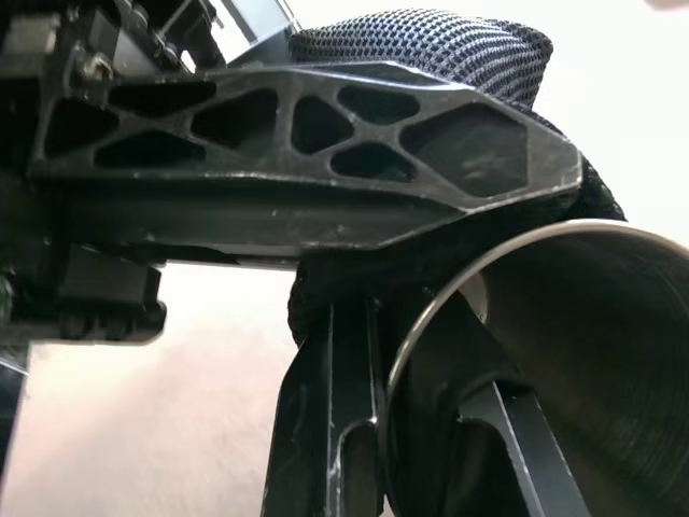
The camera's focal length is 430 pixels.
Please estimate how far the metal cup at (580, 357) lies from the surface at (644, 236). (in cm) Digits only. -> 4.3
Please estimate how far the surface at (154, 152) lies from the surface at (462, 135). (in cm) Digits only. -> 4.5
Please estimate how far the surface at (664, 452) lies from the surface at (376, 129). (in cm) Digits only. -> 8.2
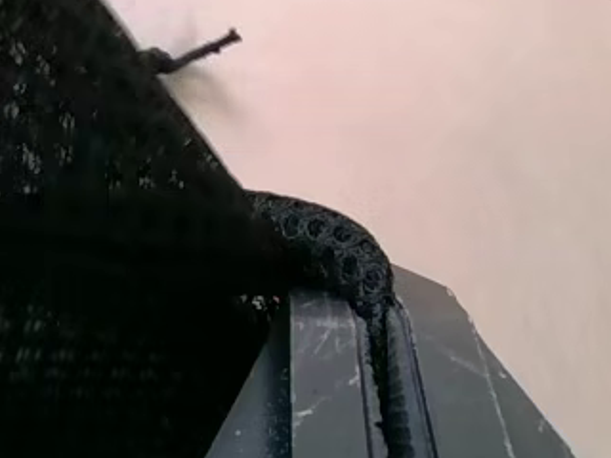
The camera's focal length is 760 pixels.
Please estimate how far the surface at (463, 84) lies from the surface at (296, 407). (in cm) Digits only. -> 25.9
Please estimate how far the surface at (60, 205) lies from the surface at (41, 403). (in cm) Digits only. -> 2.7
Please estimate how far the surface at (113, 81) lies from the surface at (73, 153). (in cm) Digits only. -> 0.9
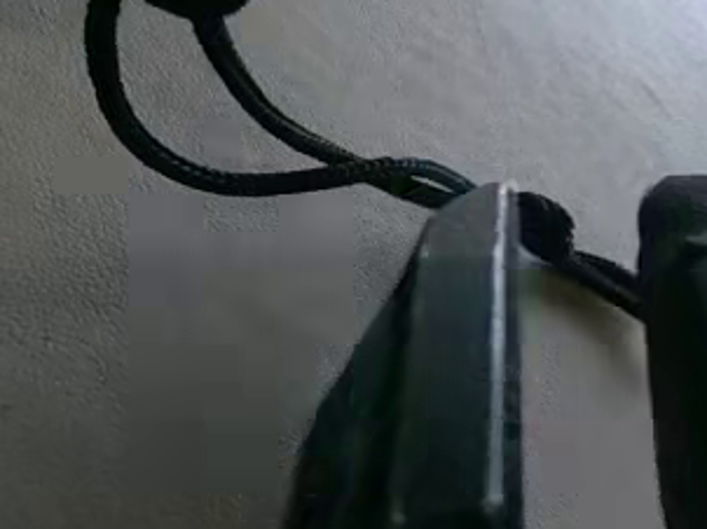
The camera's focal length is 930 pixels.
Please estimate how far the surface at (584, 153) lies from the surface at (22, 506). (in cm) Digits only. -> 8.9
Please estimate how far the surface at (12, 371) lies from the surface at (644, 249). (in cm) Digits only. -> 5.7
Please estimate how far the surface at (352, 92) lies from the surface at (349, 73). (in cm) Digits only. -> 0.3
